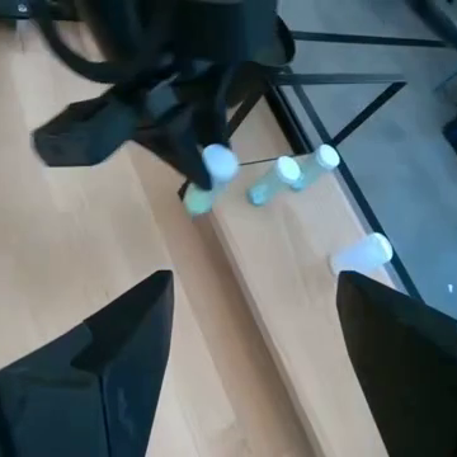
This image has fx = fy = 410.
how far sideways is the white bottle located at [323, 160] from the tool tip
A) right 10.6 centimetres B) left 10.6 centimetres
A
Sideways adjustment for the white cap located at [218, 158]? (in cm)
left 0.6 centimetres
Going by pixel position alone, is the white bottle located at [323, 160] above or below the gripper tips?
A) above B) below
A
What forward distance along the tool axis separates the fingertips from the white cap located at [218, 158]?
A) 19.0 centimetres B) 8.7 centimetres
A
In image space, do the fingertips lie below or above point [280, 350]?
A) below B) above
B
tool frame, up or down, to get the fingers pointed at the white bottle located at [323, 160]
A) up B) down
B
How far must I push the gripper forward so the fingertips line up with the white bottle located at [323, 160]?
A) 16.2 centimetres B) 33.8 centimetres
B
